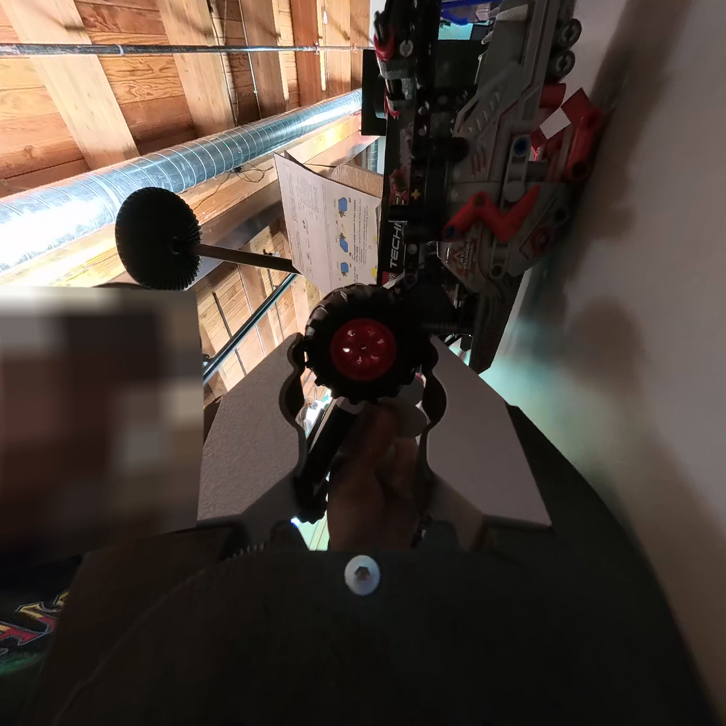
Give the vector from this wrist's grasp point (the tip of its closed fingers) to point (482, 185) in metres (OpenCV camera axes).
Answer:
(0.050, -0.060, -0.026)

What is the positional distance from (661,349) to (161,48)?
3.198 meters

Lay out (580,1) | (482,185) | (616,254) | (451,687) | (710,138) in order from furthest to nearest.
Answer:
(580,1) → (482,185) → (616,254) → (710,138) → (451,687)

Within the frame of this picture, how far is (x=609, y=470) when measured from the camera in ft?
0.240

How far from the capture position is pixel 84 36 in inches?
69.69

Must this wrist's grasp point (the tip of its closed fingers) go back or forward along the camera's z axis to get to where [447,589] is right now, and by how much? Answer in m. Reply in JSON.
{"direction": "back", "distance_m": 0.105}

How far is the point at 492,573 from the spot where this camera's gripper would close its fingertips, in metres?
0.116

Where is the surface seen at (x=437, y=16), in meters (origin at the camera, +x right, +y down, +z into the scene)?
(0.028, -0.130, 0.114)

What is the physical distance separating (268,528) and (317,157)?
206.29 inches

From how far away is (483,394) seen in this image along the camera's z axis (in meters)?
0.094

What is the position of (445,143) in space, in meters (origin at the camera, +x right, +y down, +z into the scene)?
(0.033, -0.089, 0.124)

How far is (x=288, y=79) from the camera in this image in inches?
168.78

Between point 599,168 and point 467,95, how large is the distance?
0.198 ft

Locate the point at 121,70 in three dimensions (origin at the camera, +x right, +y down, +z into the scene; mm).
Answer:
(-1844, -2234, 2326)

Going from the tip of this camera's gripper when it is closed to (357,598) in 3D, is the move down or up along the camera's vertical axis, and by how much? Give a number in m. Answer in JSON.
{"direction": "down", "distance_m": 0.051}

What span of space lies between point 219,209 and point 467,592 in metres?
3.428

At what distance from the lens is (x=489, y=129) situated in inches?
4.70

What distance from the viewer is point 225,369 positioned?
4.334 metres

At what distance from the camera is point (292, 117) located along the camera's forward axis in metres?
3.314

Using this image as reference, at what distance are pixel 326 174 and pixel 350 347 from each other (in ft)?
16.116

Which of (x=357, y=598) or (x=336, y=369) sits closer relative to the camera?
(x=357, y=598)

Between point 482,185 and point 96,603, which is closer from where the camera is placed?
point 96,603

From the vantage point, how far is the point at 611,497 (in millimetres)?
71

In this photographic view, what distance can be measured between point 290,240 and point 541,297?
0.799 meters

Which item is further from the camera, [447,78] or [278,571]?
[447,78]

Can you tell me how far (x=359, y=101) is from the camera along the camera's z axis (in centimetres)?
491.3

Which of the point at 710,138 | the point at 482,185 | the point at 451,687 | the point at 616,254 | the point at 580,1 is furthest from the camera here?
the point at 580,1
